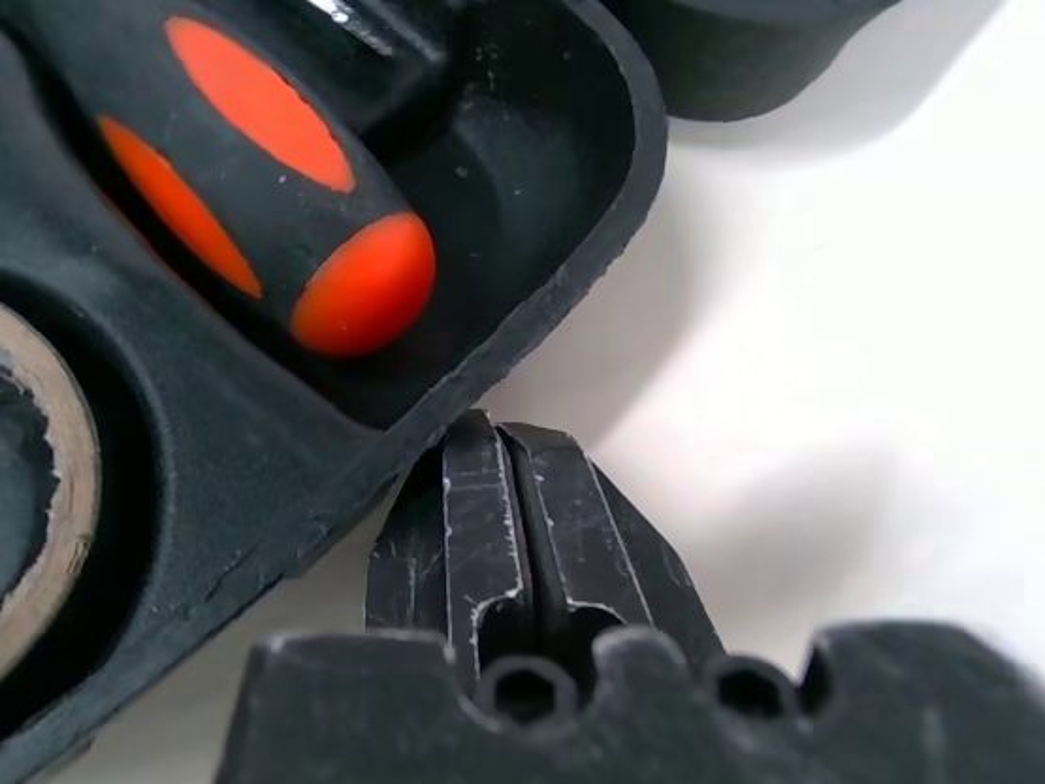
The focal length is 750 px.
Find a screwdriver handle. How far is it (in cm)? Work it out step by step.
Pixel: (255, 178)
Opposite edges: (140, 193), (275, 64)
Size in the image = √((275 - 140)² + (193 - 64)²) = 187 px
True size ≈ 2.5 cm
Distance from the camera = focal length · true size / size in the image = 750 · 2.5 / 187 = 10.0 cm
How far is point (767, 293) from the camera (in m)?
0.12
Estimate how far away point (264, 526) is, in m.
0.08
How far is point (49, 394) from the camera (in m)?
0.08
